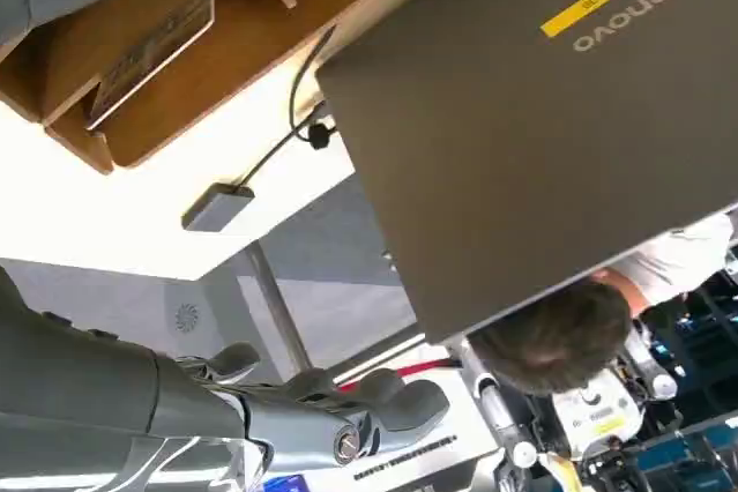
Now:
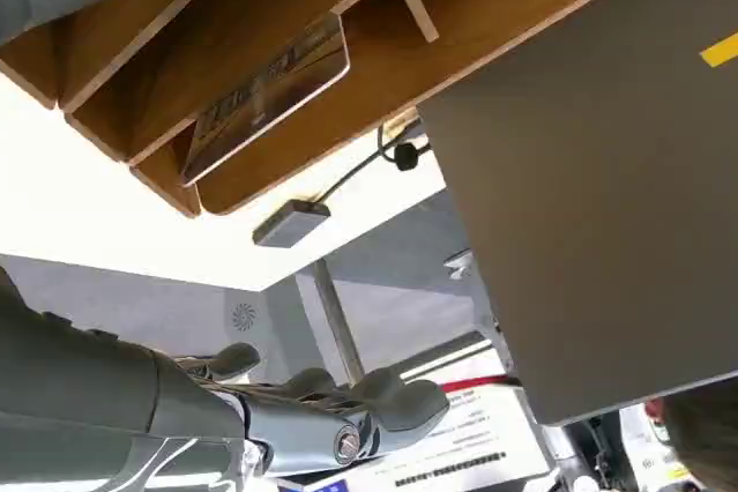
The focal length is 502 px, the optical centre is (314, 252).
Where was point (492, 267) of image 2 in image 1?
[388, 218]
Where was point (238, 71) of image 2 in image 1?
[133, 36]
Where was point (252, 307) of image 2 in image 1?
[195, 308]
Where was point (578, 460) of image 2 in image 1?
[516, 428]
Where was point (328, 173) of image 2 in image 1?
[247, 157]
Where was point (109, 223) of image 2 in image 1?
[34, 212]
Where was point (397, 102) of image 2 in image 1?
[273, 57]
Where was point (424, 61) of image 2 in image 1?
[289, 23]
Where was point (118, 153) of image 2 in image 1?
[32, 114]
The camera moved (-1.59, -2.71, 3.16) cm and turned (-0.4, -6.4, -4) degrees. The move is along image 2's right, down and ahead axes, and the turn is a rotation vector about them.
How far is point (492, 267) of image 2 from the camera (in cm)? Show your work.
Match in image 1: (388, 218)
Lens distortion: small
Without the rotation = (388, 218) rotated by (0.4, 6.4, 4) degrees = (449, 221)
Disparity in y = 221 - 267 = -46 px
Pixels from centre = 221 - 252 = -31 px
Depth = (focal length × move down - pixels from centre × move ahead) / disparity = (502 × (-2.71) - (-31) × 3.16) / (-46) = (-1360.42 - (-97.96)) / (-46) = -1262.46 / (-46) = 27.4 cm
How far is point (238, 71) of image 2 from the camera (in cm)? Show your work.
Match in image 1: (133, 36)
Lens distortion: small
Without the rotation = (133, 36) rotated by (0.4, 6.4, 4) degrees = (209, 29)
Disparity in y = 29 - 71 = -42 px
Pixels from centre = 29 - 252 = -223 px
Depth = (focal length × move down - pixels from centre × move ahead) / disparity = (502 × (-2.71) - (-223) × 3.16) / (-42) = (-1360.42 - (-704.68)) / (-42) = -655.74 / (-42) = 15.6 cm
